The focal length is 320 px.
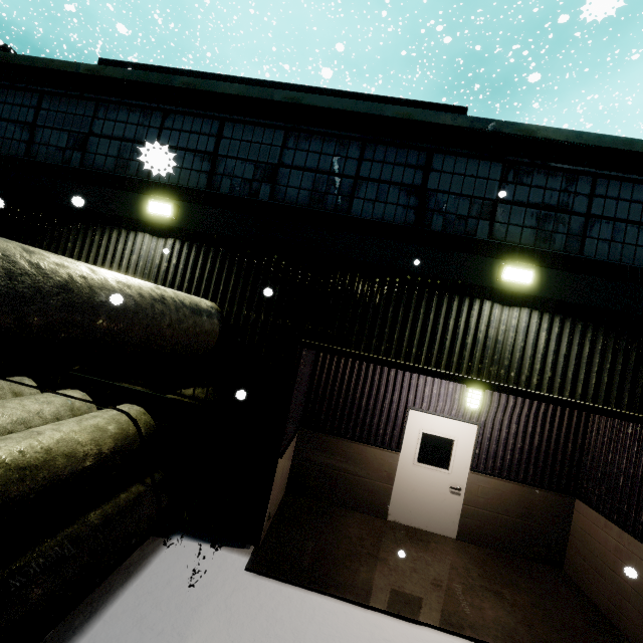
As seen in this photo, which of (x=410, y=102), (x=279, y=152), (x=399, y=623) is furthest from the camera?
(x=410, y=102)

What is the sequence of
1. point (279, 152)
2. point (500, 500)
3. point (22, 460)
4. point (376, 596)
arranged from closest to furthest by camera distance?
point (22, 460) → point (376, 596) → point (279, 152) → point (500, 500)

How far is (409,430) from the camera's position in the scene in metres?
7.16

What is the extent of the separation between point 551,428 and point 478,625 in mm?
4011

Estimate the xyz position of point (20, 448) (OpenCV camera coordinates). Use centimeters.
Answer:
(-321, 135, 343)

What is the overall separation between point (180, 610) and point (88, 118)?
8.45 metres

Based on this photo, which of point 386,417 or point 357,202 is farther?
point 386,417

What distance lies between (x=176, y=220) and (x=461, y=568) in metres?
8.28

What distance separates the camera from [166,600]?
4.07 metres

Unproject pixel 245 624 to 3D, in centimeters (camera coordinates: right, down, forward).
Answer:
(-94, 375, 398)

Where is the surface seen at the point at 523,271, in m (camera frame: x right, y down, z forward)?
(3.17, -0.78, 5.04)

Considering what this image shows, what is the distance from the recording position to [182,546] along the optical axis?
5051 mm

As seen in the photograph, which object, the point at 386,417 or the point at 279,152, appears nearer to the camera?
the point at 279,152

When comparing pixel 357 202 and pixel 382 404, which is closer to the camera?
pixel 357 202

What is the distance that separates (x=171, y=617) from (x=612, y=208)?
8649mm

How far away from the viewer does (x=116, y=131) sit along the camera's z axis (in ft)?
20.6

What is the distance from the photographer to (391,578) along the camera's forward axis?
5.28m

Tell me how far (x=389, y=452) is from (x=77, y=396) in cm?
609

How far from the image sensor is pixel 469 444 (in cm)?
702

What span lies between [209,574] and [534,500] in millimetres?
6497

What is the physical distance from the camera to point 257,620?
4070mm

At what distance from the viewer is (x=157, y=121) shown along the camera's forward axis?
6203mm

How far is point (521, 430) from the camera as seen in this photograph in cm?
691
